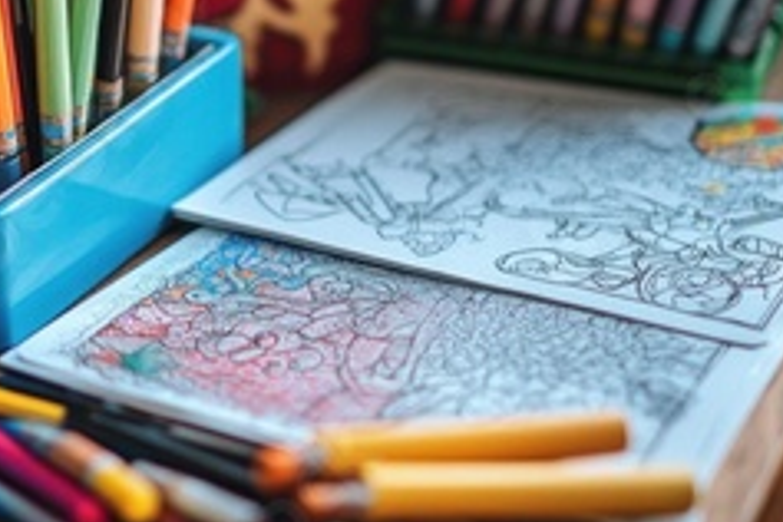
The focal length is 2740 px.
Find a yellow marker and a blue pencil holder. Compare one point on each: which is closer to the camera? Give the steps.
Yellow marker: at (500, 493), depth ≈ 77.5 cm
Blue pencil holder: at (64, 206), depth ≈ 90.6 cm
Comparison: 77.5 < 90.6
Closer: yellow marker
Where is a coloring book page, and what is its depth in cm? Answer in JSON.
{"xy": [384, 355], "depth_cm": 87.4}
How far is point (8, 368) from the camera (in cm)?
87.7
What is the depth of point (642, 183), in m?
0.987
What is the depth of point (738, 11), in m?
1.052
